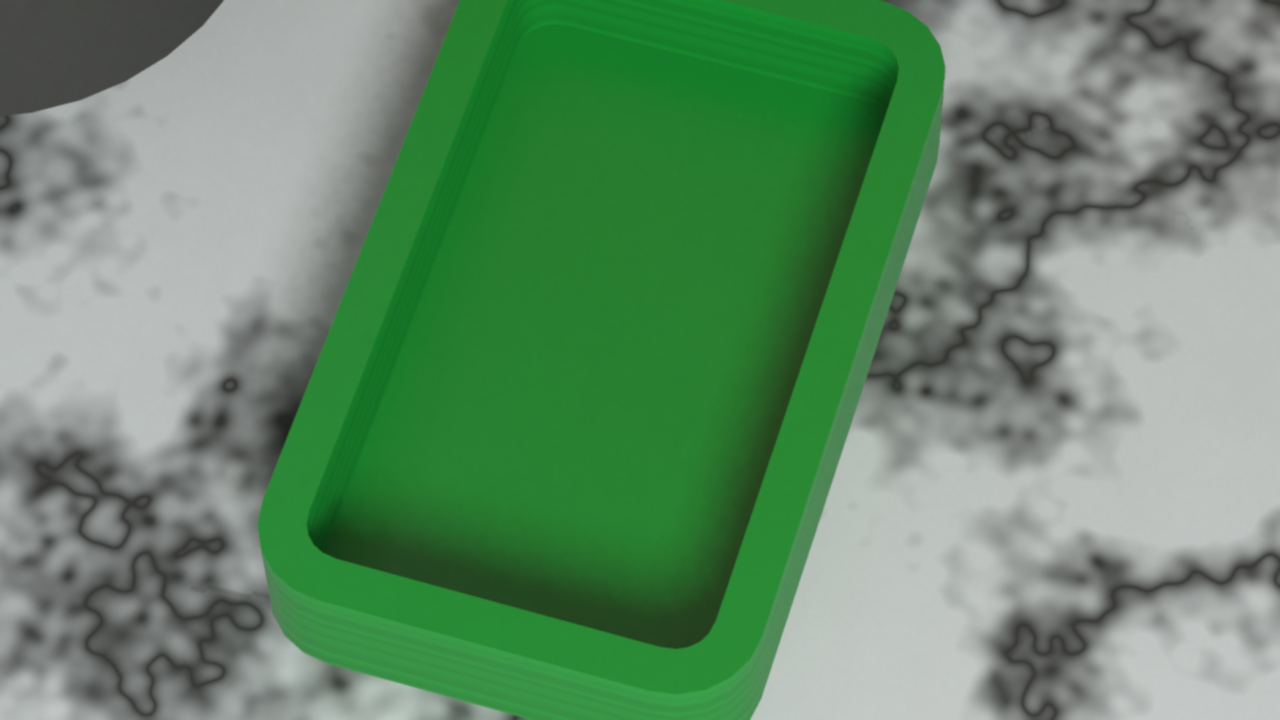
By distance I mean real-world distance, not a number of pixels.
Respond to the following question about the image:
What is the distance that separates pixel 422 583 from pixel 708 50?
0.353ft

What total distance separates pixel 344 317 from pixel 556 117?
5.7 centimetres

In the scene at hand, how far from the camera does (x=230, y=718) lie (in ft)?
2.183

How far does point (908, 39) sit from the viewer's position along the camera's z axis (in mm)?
697

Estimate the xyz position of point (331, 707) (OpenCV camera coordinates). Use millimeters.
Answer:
(-44, 50, 666)

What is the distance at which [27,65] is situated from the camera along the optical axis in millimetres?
706

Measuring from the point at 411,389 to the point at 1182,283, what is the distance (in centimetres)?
11.7

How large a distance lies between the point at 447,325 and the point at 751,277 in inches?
1.81

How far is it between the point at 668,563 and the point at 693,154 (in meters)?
0.070

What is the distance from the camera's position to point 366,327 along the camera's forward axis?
2.210 feet

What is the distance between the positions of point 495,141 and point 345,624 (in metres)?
0.091

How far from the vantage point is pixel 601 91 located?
0.714 metres

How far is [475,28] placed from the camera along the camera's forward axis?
699mm

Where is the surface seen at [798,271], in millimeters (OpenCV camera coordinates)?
(24, -13, 697)

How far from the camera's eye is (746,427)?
0.684 metres

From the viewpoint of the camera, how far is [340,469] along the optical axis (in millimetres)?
672

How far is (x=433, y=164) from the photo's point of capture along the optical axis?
0.687 metres

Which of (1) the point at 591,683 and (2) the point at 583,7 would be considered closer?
(1) the point at 591,683

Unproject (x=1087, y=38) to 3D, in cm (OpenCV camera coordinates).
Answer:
(6.9, -5.0, 72.1)
